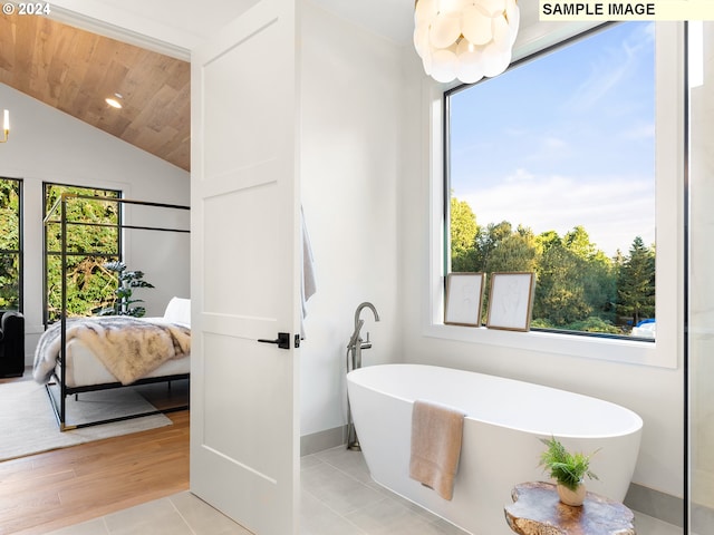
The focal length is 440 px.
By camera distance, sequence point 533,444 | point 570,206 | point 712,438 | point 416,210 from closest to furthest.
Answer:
1. point 712,438
2. point 533,444
3. point 570,206
4. point 416,210

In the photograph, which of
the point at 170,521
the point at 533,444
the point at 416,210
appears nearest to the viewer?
the point at 533,444

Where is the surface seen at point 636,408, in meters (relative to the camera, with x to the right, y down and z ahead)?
(1.41, 0.71, 2.25)

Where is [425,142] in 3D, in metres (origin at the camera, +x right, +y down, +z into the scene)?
(0.52, -0.96, 3.40)

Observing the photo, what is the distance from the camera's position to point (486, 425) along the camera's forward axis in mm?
1861

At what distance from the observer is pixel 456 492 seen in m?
2.01

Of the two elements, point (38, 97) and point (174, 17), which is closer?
point (174, 17)

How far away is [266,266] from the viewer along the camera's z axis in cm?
201

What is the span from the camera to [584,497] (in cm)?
142

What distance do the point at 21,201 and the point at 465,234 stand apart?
18.5 feet

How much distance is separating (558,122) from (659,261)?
115 centimetres

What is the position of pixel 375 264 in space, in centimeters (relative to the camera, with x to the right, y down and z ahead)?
(14, -2, 340)

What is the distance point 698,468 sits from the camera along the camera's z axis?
2.91 feet

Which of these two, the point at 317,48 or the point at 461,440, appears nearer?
the point at 461,440

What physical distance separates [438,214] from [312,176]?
1.03m

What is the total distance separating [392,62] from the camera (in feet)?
11.6

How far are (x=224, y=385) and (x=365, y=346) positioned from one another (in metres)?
1.14

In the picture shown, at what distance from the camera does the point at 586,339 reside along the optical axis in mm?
2498

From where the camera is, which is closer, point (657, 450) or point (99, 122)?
point (657, 450)

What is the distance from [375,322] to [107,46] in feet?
11.5

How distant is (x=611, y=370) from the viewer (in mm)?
2357

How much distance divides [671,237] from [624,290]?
19.5 inches

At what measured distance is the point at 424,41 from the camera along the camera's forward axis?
2.07 meters
